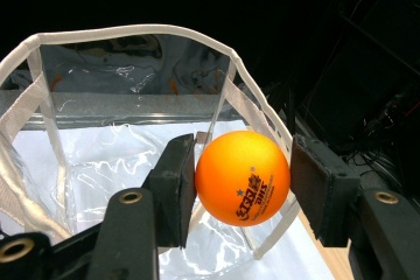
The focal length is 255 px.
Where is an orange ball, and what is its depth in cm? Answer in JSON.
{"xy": [243, 178], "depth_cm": 7.6}
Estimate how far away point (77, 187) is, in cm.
35.3
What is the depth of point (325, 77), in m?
1.393
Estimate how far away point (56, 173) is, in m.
0.359
